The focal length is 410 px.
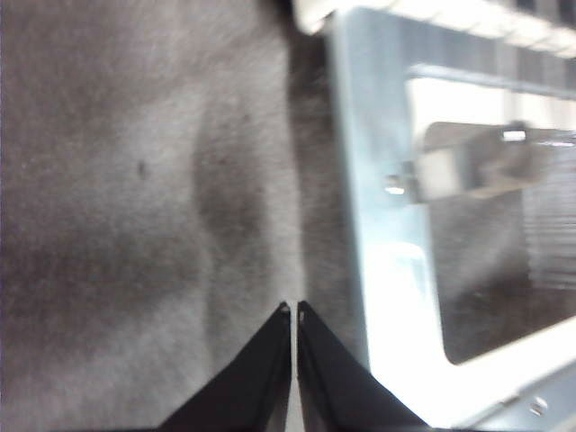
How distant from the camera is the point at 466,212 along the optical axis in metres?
0.211

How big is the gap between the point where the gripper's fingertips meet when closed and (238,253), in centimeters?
2.8

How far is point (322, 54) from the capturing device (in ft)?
0.561

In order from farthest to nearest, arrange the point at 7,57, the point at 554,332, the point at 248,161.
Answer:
the point at 554,332, the point at 248,161, the point at 7,57

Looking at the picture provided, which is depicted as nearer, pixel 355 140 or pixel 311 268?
pixel 355 140

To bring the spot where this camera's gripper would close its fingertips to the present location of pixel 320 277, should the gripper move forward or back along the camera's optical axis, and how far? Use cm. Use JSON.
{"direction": "forward", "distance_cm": 3.0}

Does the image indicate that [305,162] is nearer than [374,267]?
No

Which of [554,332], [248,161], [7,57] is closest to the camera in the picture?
[7,57]

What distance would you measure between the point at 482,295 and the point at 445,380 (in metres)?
0.087

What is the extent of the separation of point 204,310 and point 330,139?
8.5cm

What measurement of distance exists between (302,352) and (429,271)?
0.209 feet

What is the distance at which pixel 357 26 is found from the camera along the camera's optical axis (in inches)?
5.16

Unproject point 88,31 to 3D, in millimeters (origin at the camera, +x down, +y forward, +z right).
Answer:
(-57, 127, -64)

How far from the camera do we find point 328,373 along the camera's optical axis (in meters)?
0.080

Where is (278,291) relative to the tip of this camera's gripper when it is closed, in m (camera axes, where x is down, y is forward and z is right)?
(0.001, 0.020, -0.006)

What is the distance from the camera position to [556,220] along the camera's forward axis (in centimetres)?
25.5

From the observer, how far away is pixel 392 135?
0.134 m

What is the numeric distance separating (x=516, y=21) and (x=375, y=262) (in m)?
0.115

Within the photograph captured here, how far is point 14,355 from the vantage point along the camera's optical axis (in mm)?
110

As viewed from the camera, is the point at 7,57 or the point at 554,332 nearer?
the point at 7,57

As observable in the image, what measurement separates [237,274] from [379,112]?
73mm

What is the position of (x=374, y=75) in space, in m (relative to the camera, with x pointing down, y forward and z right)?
(-0.046, 0.133, 0.026)

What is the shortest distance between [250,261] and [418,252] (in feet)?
0.191

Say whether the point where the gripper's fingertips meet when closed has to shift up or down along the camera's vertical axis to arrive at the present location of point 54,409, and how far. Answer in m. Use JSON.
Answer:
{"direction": "down", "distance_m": 0.027}

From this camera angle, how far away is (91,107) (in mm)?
125

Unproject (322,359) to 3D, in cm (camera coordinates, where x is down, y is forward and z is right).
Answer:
(3.0, 8.5, 0.6)

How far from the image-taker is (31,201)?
115 millimetres
